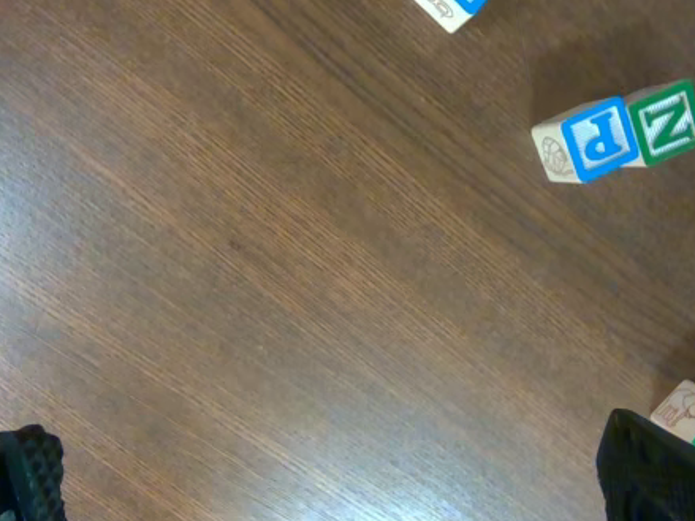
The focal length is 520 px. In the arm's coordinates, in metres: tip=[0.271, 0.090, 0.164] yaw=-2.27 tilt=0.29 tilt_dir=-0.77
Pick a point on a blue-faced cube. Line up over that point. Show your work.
Blue-faced cube: at (586, 143)
Going straight down, the gripper lands at: (303, 278)
Gap right in the picture ≈ 0.125 m
Gap up in the picture ≈ 0.069 m
Picture right, in the arm's axes = (cos(yaw), sin(yaw)) = (cos(-2.27), sin(-2.27)) = (-0.644, -0.765)
Picture up, in the arm's axes = (-sin(yaw), cos(yaw)) = (0.765, -0.644)
Move = gap right × picture right + gap up × picture up = 0.125 × (-0.644, -0.765) + 0.069 × (0.765, -0.644) = (-0.028, -0.140) m
Goal = tip + move = (0.271, 0.090) + (-0.028, -0.140) = (0.243, -0.050) m
Distance to move = √((-0.028)² + (-0.140)²) = 0.143 m
Lined up to begin with (within 0.02 m)? 0.143 ≥ 0.02, so no
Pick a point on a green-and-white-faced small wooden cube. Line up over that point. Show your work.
Green-and-white-faced small wooden cube: at (664, 108)
Going straight down, the gripper lands at: (303, 278)
Gap right in the picture ≈ 0.159 m
Gap up in the picture ≈ 0.085 m
Picture right, in the arm's axes = (cos(yaw), sin(yaw)) = (cos(-2.27), sin(-2.27)) = (-0.644, -0.765)
Picture up, in the arm's axes = (-sin(yaw), cos(yaw)) = (0.765, -0.644)
Move = gap right × picture right + gap up × picture up = 0.159 × (-0.644, -0.765) + 0.085 × (0.765, -0.644) = (-0.037, -0.176) m
Goal = tip + move = (0.271, 0.090) + (-0.037, -0.176) = (0.234, -0.086) m
Distance to move = √((-0.037)² + (-0.176)²) = 0.180 m
Lined up to begin with (within 0.02 m)? 0.180 ≥ 0.02, so no
